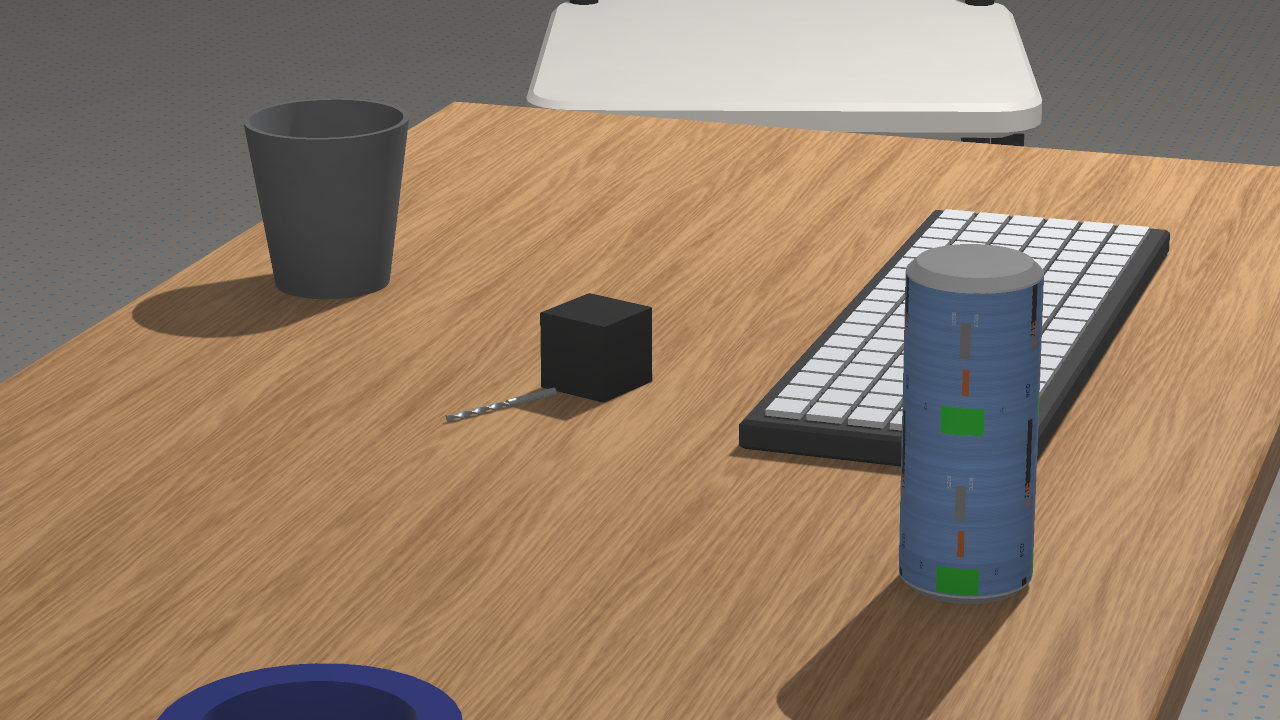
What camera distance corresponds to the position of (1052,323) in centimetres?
150.3

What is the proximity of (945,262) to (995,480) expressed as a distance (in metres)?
0.086

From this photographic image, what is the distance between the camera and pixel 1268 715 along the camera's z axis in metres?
2.555

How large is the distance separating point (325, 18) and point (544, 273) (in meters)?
3.480

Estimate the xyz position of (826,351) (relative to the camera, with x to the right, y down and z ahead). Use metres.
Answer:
(0.088, -0.004, 1.465)

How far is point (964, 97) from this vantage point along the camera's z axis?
263.9 centimetres

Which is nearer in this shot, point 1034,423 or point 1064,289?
point 1034,423

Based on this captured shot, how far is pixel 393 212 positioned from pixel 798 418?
1.028 feet

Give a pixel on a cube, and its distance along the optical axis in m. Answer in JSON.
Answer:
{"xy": [596, 347], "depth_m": 1.442}

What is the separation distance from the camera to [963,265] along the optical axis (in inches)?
47.08

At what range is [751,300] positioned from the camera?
159.6 cm

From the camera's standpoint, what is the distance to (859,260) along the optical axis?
1662 millimetres

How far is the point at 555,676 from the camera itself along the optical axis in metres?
1.162

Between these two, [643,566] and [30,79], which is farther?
[30,79]

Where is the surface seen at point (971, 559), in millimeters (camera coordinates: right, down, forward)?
(129, 78, 1213)

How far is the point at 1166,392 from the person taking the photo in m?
1.459

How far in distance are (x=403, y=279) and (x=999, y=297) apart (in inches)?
20.60
